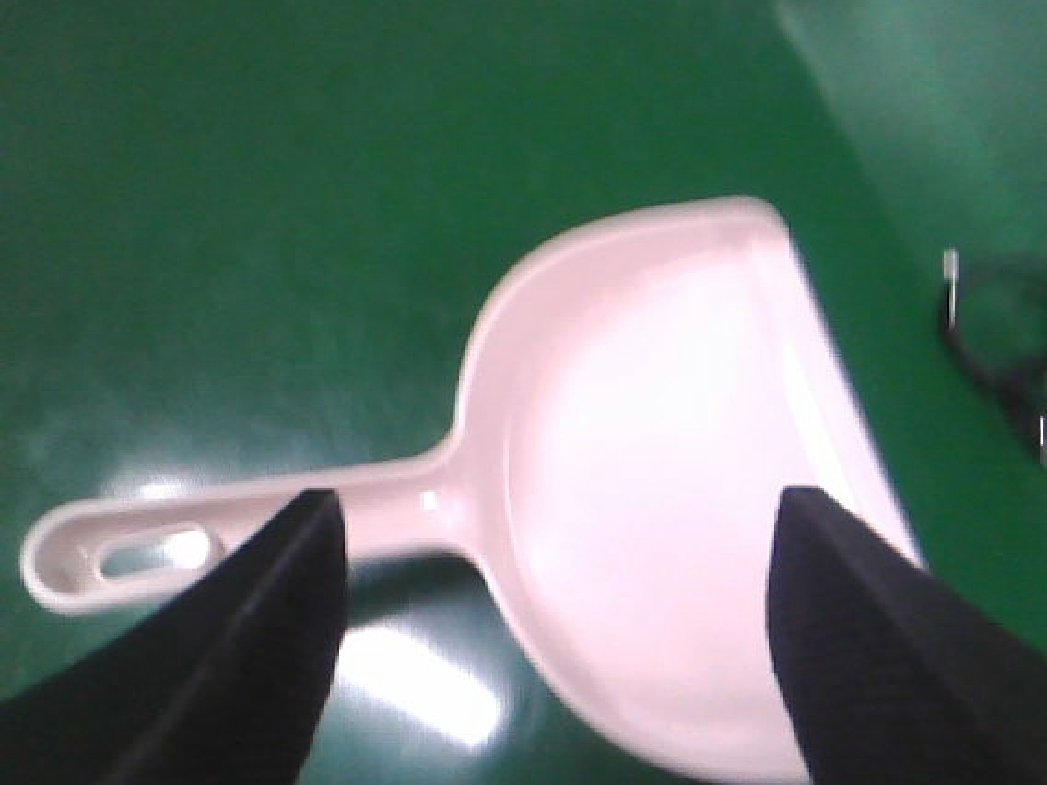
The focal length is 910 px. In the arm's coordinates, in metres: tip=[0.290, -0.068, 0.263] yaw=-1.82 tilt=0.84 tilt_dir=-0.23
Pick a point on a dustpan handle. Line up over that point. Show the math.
Dustpan handle: at (399, 503)
Going straight down, the gripper lands at: (560, 678)
Error right in the image ~ -0.052 m
Error up in the image ~ 0.050 m
Image right, in the arm's axes = (cos(yaw), sin(yaw)) = (cos(-1.82), sin(-1.82)) = (-0.247, -0.969)
Image up, in the arm's axes = (-sin(yaw), cos(yaw)) = (0.969, -0.247)
Move = error right * image right + error up * image up = -0.052 * (-0.247, -0.969) + 0.050 * (0.969, -0.247) = (0.061, 0.038) m
Goal = tip + move = (0.290, -0.068) + (0.061, 0.038) = (0.351, -0.030) m
Distance to move = sqrt(0.061**2 + 0.038**2) = 0.072 m
Lined up to begin with (within 0.02 m)? 0.072 >= 0.02, so no
